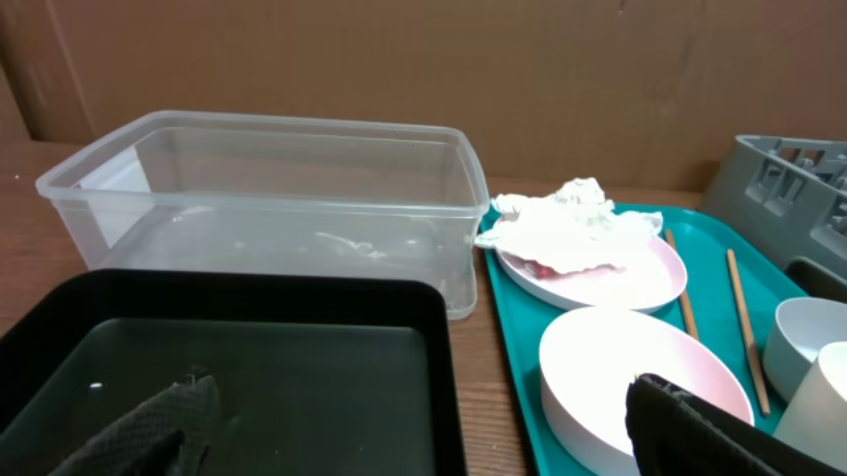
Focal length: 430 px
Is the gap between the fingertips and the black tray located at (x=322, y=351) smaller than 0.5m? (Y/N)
Y
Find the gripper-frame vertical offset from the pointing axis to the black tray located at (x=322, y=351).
down: 0.142m
